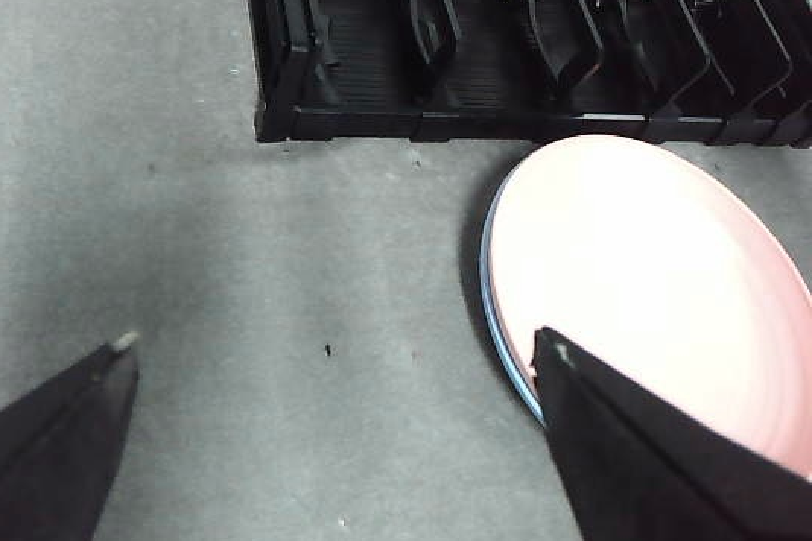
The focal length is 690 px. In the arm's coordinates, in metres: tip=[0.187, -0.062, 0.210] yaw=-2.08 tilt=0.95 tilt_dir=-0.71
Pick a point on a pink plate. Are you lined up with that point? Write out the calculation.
Pink plate: at (660, 294)
Going straight down, the gripper lands at: (212, 508)
Gap right in the image ≈ 0.241 m
Gap up in the image ≈ 0.118 m
Image right, in the arm's axes = (cos(yaw), sin(yaw)) = (cos(-2.08), sin(-2.08)) = (-0.487, -0.873)
Image up, in the arm's axes = (-sin(yaw), cos(yaw)) = (0.873, -0.487)
Move = gap right × image right + gap up × image up = 0.241 × (-0.487, -0.873) + 0.118 × (0.873, -0.487) = (-0.014, -0.268) m
Target = tip + move = (0.187, -0.062) + (-0.014, -0.268) = (0.173, -0.330) m
Length of the move = √((-0.014)² + (-0.268)²) = 0.268 m
Lined up (within 0.02 m)? 0.268 ≥ 0.02, so no
